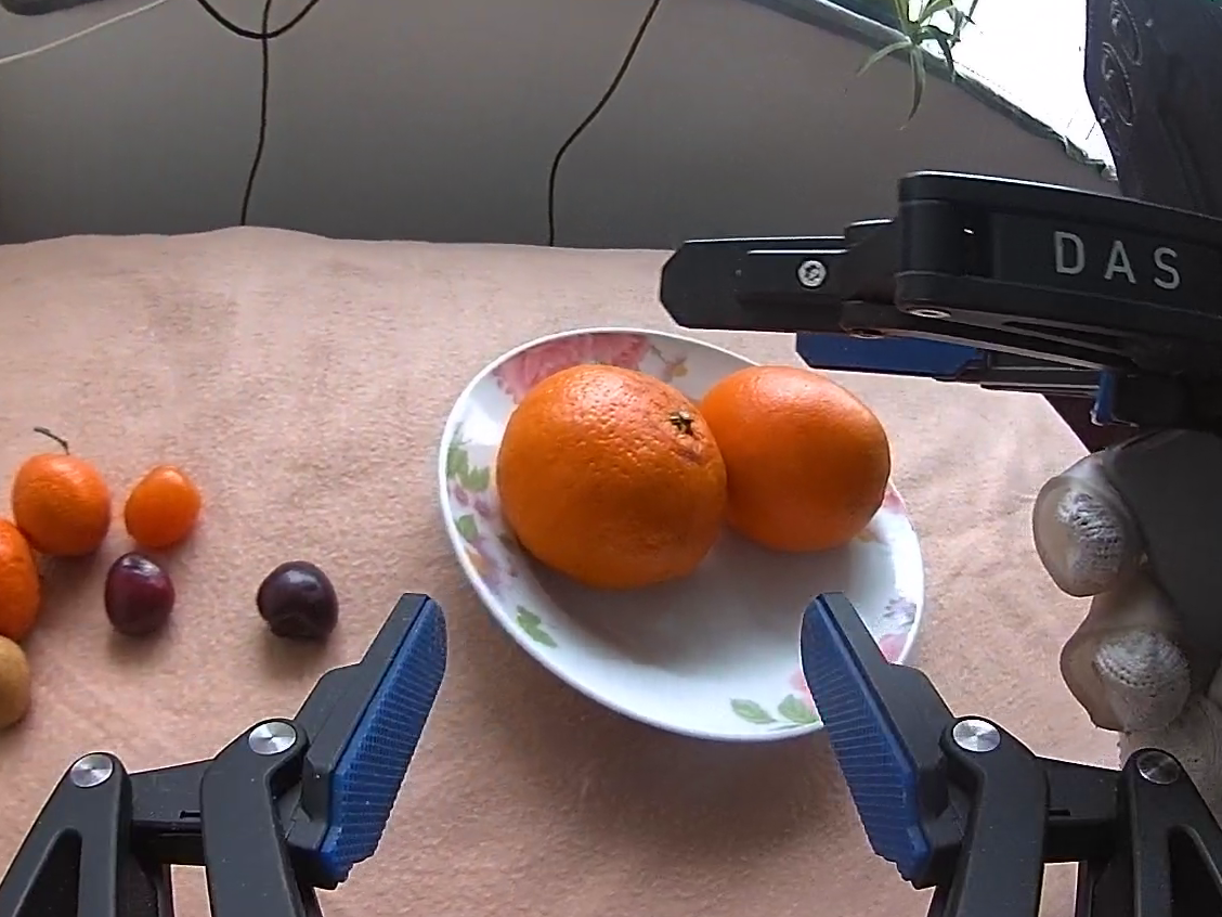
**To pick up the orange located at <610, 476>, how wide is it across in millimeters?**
70 millimetres

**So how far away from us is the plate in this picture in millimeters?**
202 millimetres

